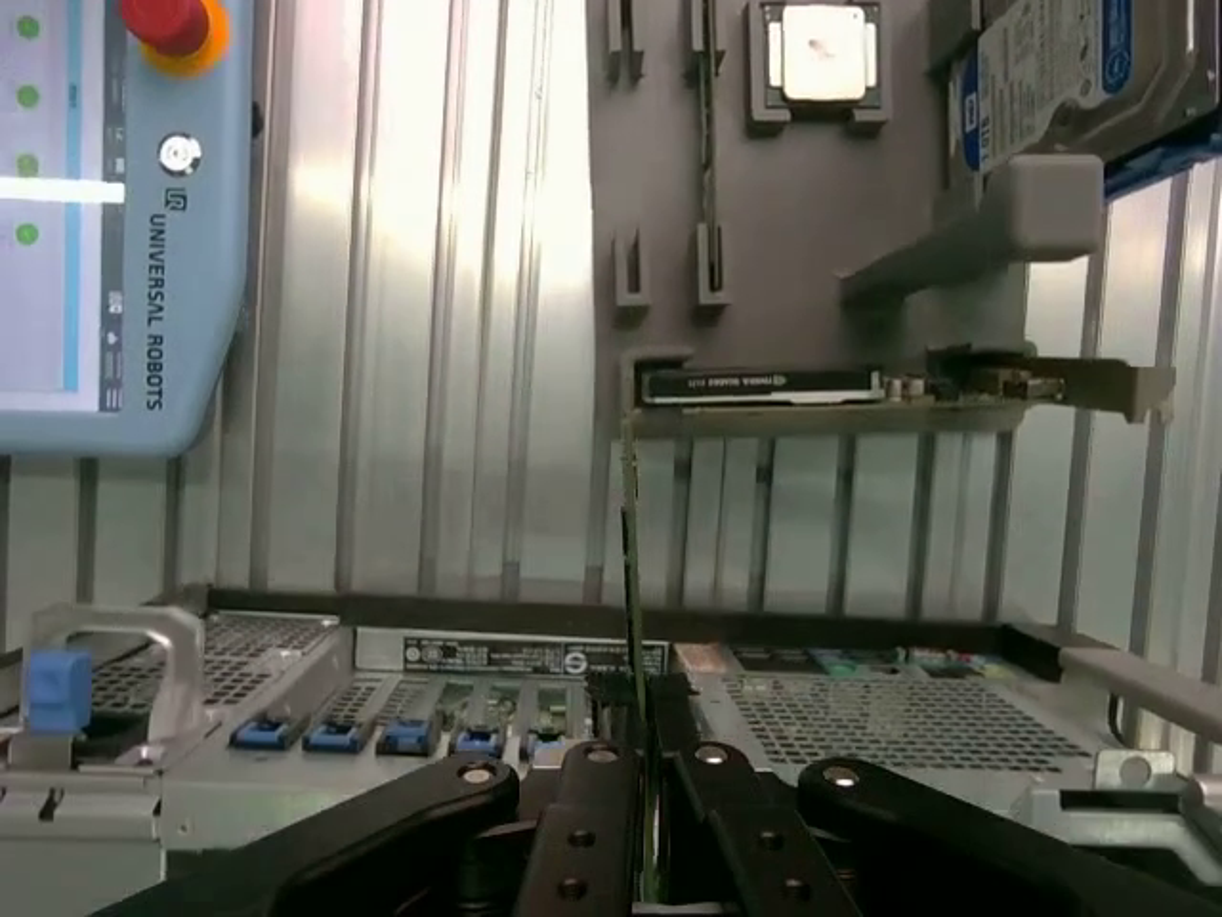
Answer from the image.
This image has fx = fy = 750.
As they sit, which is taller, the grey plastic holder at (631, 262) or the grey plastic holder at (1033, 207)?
grey plastic holder at (1033, 207)

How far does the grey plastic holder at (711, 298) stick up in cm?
3.2

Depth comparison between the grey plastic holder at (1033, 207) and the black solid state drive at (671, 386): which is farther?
black solid state drive

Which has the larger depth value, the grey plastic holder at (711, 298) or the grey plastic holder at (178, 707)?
grey plastic holder at (711, 298)

